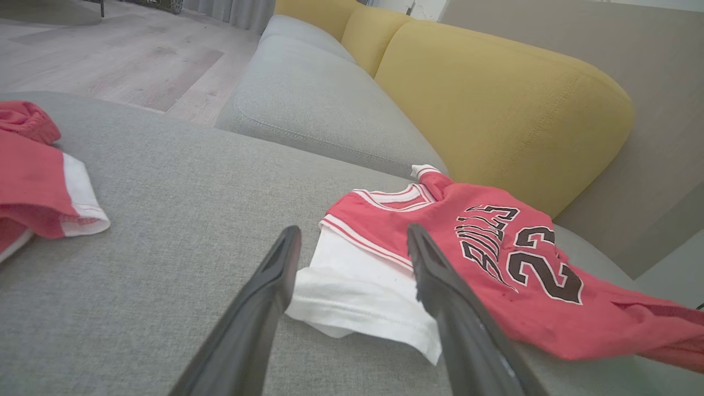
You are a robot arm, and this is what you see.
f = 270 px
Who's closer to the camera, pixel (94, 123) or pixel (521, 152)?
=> pixel (94, 123)
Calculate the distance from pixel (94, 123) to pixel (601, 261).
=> about 83cm
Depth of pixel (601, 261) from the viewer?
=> about 52cm
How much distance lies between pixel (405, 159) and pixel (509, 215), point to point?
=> about 31cm
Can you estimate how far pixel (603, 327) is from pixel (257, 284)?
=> about 33cm
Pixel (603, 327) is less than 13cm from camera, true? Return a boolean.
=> false
